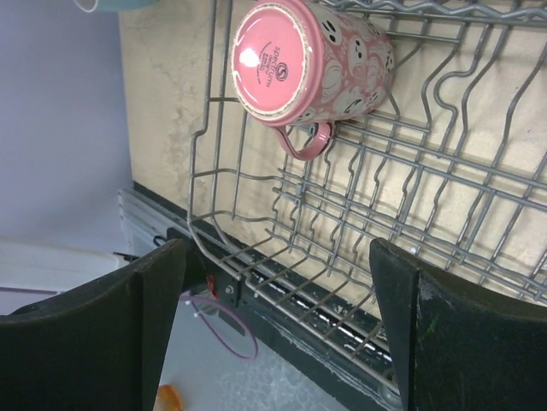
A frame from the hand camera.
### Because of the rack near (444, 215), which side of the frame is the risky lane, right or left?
right

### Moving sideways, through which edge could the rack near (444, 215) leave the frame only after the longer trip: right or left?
left

